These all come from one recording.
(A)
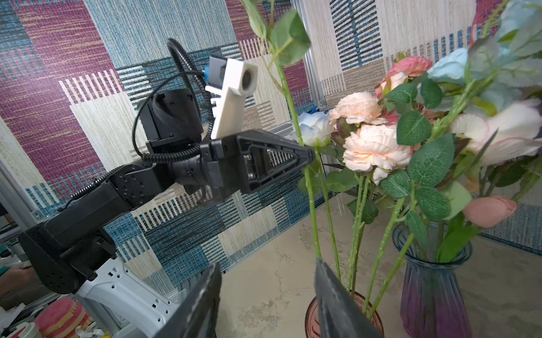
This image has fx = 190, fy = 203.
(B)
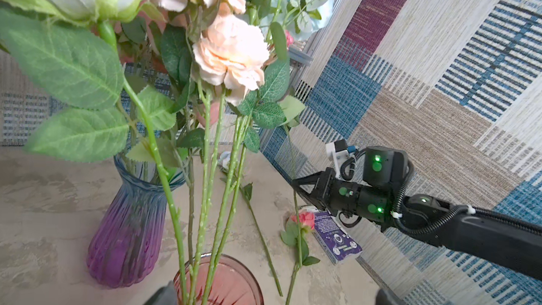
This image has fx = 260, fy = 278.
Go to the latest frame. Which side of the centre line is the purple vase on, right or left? left
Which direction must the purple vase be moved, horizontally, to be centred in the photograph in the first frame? left
